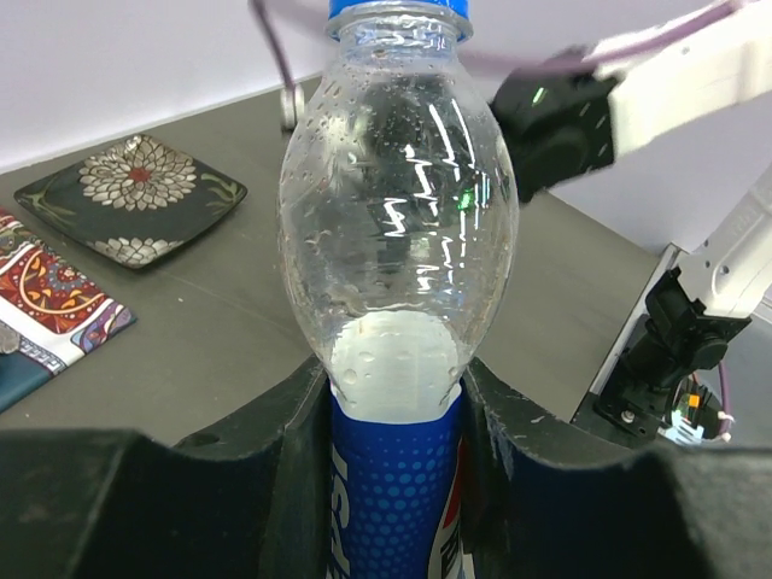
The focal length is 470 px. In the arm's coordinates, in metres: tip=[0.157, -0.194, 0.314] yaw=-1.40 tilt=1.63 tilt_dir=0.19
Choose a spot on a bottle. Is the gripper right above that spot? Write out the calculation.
Bottle: pixel (398, 198)
Where the gripper would land: (395, 350)
Offset right in the image ~ -0.013 m
Offset up in the image ~ -0.017 m, ignoring height (the point only appears above the landing spot because of the viewpoint)
Image right, in the arm's axes = (cos(yaw), sin(yaw)) = (cos(-1.40), sin(-1.40)) = (0.170, -0.985)
Image up, in the arm's axes = (-sin(yaw), cos(yaw)) = (0.985, 0.170)
Move = offset right * image right + offset up * image up = -0.013 * (0.170, -0.985) + (-0.017) * (0.985, 0.170) = (-0.019, 0.010) m
Goal = tip + move = (0.157, -0.194) + (-0.019, 0.010) = (0.138, -0.184) m
Length of the move = sqrt((-0.019)**2 + 0.010**2) = 0.021 m
Lined up (within 0.02 m)? 0.021 >= 0.02, so no
